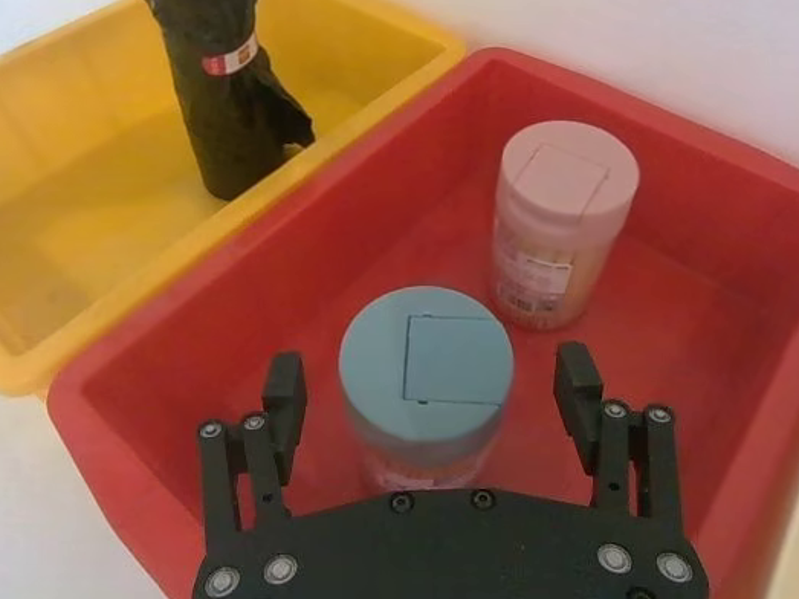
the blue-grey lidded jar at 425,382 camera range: 16.3 centimetres
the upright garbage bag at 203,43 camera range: 24.3 centimetres
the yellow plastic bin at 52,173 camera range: 33.4 centimetres
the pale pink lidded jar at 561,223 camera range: 20.9 centimetres
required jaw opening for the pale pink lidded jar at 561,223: 4.6 centimetres
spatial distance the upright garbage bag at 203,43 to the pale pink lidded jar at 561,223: 15.8 centimetres
